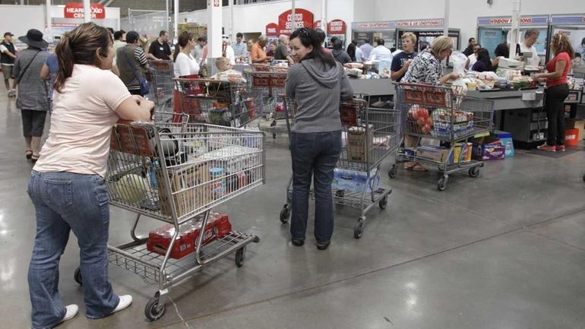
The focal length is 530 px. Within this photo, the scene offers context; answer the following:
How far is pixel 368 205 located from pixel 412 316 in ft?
5.42

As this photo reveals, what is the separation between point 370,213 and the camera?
16.5 feet

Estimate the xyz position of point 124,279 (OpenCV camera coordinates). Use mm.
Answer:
(-1129, 770, 3566)

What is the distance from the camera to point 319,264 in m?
3.86

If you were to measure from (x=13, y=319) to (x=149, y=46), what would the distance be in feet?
36.0

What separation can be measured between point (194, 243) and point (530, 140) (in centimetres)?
635

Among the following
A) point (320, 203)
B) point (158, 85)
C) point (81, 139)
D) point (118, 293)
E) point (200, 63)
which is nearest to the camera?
point (81, 139)

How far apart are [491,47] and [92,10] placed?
17327mm

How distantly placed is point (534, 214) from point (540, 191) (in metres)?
0.90

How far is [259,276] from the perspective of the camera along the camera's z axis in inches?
143

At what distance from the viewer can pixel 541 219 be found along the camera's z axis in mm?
4977

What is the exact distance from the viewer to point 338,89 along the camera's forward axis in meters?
3.95

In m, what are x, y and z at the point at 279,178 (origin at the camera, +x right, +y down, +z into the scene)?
(-0.15, 0.17, 6.23)

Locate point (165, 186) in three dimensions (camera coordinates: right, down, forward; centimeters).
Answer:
(-71, 12, 296)

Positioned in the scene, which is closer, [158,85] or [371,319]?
[371,319]

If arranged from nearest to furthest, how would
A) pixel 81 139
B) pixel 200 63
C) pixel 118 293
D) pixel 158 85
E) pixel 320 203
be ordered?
pixel 81 139, pixel 118 293, pixel 320 203, pixel 158 85, pixel 200 63

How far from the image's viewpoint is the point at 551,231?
466 cm

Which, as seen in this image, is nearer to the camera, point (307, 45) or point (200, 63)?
point (307, 45)

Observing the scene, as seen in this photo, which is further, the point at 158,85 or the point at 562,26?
the point at 562,26

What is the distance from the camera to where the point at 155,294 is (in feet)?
10.2

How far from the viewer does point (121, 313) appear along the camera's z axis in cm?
311

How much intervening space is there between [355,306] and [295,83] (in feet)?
5.41

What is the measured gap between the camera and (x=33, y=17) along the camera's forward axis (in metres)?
25.8
